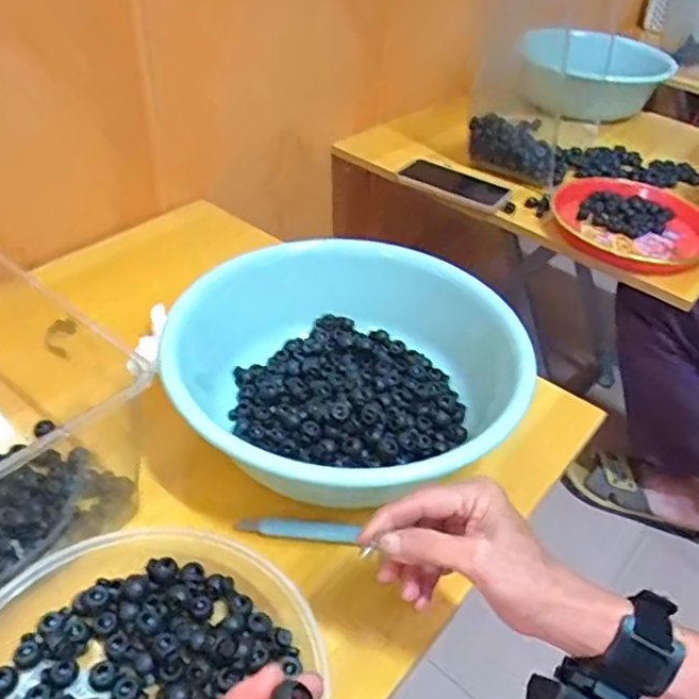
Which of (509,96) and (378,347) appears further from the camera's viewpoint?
(509,96)

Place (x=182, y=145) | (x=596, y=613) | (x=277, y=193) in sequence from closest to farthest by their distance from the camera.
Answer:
1. (x=596, y=613)
2. (x=182, y=145)
3. (x=277, y=193)

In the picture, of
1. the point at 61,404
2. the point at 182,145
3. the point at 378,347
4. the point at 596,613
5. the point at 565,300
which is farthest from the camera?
the point at 565,300

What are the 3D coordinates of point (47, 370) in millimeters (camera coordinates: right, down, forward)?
(-287, 20, 614)

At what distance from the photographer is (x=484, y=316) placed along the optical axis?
24.12 inches

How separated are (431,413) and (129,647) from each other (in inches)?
11.80

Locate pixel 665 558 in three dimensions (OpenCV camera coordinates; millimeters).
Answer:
(545, 360, 1102)

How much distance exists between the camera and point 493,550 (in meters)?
0.347

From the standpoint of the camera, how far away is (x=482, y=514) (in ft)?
1.204

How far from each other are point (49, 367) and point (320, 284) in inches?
10.76

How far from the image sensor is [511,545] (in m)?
0.354

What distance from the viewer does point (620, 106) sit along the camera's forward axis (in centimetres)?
112.4

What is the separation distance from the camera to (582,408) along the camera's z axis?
63.1cm

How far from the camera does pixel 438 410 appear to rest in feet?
1.882

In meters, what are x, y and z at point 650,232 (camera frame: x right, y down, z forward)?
(0.408, -0.158, 0.879)

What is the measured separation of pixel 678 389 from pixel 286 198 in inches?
26.44

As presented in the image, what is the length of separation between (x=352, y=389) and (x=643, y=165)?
70.6 cm

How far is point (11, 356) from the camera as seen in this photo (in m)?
0.632

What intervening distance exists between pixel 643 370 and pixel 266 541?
724 millimetres

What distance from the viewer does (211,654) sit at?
0.401 m

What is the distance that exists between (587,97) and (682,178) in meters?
0.234

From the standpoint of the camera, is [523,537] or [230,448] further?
[230,448]

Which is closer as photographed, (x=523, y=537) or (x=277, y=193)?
(x=523, y=537)
